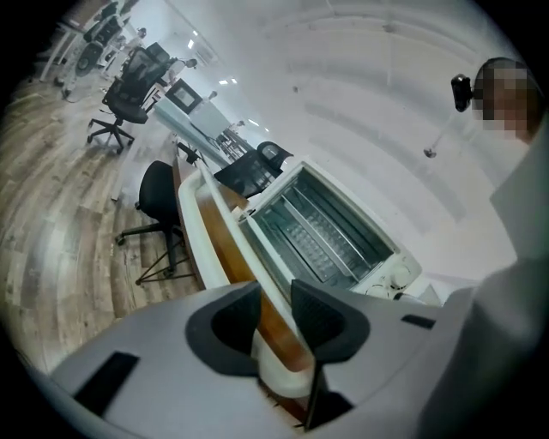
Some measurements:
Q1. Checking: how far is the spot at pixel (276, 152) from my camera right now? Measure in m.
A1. 0.876

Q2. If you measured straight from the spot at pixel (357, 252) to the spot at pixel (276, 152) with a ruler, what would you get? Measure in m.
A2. 0.839

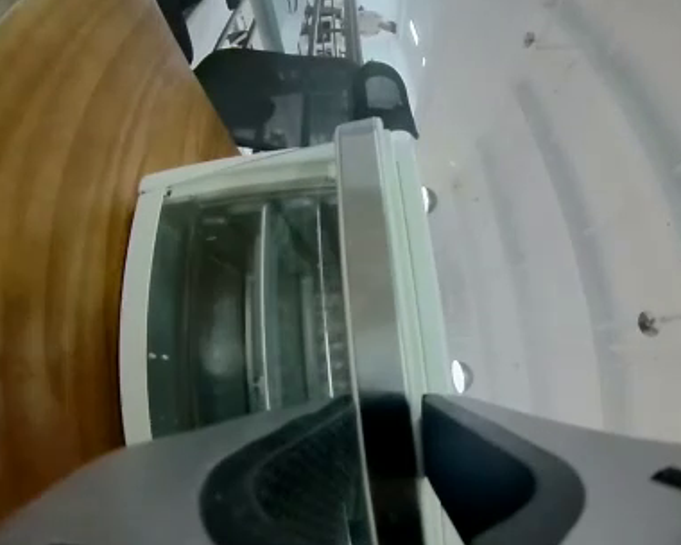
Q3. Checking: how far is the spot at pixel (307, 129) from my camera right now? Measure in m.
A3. 0.680

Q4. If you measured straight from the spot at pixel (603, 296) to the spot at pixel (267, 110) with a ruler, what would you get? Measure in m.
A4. 3.439

